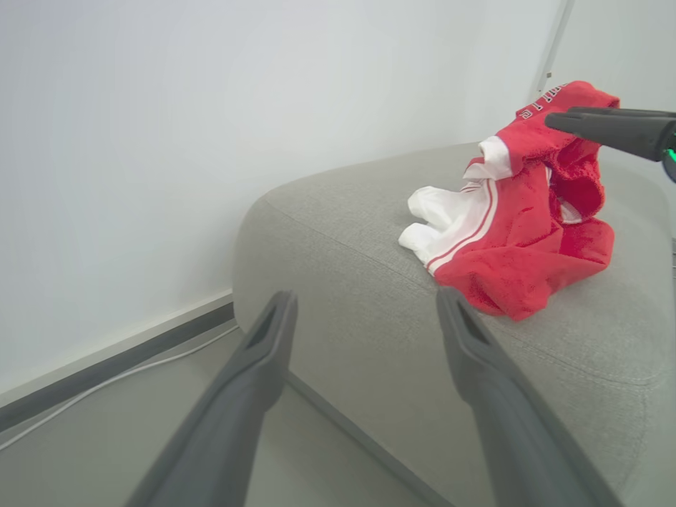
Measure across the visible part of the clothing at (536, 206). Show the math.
Physical size ≈ 17.5 cm
Edges: (484, 140), (591, 275)
Size in pixels = √((591 − 484)² + (275 − 140)²) = 172 px
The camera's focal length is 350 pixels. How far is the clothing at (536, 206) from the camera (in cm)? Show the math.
Distance from the camera = focal length × physical size ÷ size in pixels = 350 × 17.5 ÷ 172 = 35.6 cm
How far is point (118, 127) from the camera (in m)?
0.438
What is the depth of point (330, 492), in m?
0.491
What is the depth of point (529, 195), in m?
0.348
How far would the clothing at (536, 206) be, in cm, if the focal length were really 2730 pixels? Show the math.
Distance from the camera = focal length × physical size ÷ size in pixels = 2730 × 17.5 ÷ 172 = 277.8 cm
